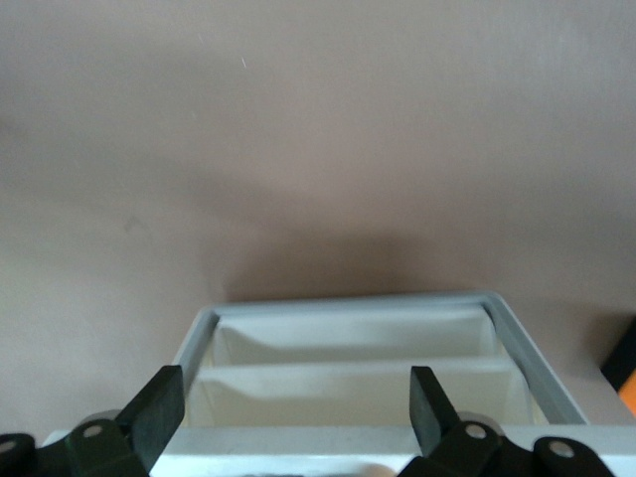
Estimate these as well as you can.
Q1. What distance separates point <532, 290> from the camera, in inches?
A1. About 14.1 in

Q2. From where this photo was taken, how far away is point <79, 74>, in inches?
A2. About 11.9 in

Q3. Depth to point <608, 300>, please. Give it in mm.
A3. About 357 mm

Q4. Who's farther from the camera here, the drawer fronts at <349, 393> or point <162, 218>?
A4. Point <162, 218>

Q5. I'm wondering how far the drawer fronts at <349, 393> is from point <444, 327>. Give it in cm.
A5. About 11.3 cm

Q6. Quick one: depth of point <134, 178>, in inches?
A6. About 13.4 in

